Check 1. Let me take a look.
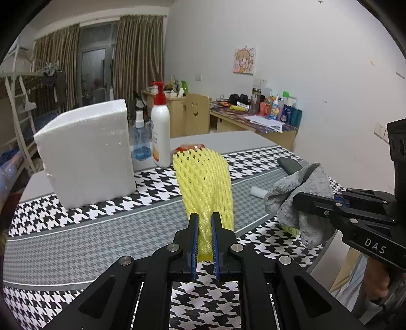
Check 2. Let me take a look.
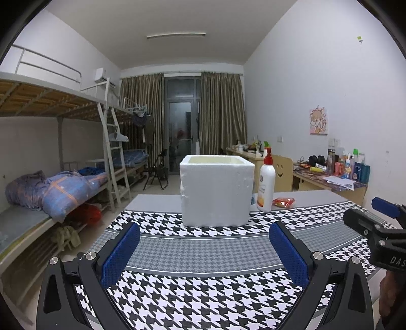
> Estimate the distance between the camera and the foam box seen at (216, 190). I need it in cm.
35.6 cm
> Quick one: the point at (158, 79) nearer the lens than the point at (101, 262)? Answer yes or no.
no
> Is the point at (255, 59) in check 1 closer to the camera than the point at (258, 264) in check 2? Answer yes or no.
no
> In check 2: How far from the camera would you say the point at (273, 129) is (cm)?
238.1 cm
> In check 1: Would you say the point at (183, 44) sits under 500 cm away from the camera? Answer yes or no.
yes
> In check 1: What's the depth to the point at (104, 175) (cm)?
22.8 cm
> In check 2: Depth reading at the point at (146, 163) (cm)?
367.8 cm
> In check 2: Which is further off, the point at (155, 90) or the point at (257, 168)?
the point at (155, 90)
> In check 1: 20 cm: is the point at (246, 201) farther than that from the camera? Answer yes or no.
yes
